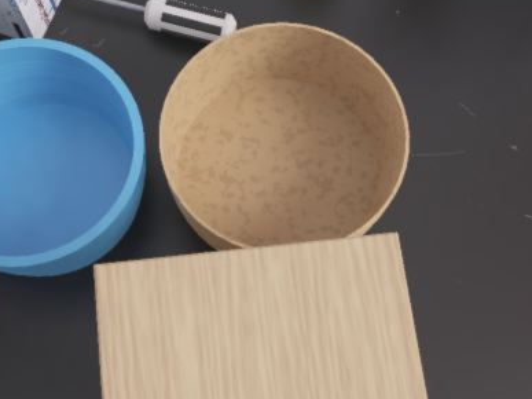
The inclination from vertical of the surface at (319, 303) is 90 deg.
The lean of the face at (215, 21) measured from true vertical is 82 deg.
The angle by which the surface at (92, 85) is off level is 83 deg.
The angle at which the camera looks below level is 71 deg.
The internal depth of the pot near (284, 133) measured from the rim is 1.7 inches.
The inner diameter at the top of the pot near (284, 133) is 4.1 inches.
